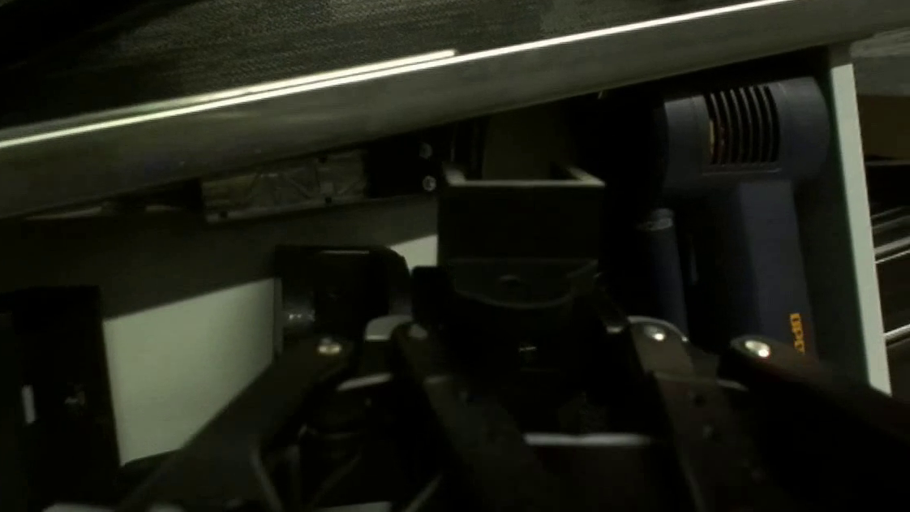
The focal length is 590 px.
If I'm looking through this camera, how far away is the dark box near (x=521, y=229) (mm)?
152 millimetres
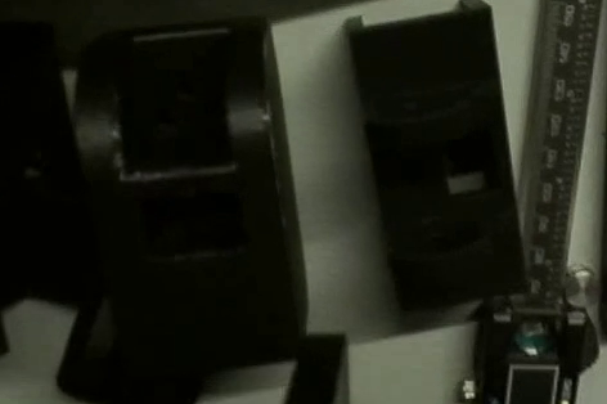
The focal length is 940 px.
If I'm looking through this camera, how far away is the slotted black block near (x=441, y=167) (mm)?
239 millimetres
